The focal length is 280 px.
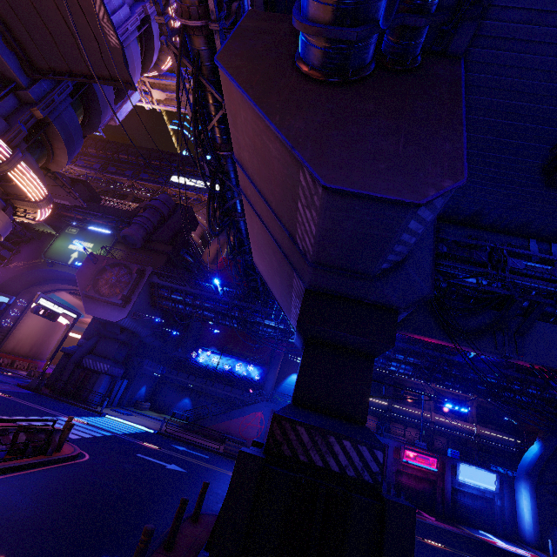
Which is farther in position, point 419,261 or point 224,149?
point 224,149

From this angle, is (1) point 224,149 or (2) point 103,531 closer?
(2) point 103,531

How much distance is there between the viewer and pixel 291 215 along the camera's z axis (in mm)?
7164

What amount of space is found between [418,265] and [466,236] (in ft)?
17.5

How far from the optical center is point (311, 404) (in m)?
7.91

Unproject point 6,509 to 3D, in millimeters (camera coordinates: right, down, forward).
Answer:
(-6763, 5746, 6926)

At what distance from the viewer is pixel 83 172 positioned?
63.4 m

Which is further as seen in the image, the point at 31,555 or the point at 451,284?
the point at 451,284

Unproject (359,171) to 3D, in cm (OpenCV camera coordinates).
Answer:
(147, -197, 509)

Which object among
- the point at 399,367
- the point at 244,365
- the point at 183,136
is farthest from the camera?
the point at 244,365

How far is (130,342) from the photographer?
95.6ft

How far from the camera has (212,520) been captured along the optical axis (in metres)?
9.35

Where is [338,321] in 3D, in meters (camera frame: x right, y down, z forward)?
(1.84, 1.31, 8.48)

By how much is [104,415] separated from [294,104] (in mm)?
26892

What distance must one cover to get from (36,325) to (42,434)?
130ft

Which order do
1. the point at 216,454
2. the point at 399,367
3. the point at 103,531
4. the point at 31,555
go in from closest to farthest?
the point at 31,555, the point at 103,531, the point at 216,454, the point at 399,367

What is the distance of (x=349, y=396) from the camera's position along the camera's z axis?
7.99m

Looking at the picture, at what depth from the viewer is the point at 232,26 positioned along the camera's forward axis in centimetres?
1137

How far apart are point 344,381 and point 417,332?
5.78 meters

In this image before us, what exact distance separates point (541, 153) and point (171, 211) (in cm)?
3695

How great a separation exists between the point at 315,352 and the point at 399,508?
398cm

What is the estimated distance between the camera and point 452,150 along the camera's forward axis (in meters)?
5.31

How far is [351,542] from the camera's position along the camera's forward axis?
19.1 feet
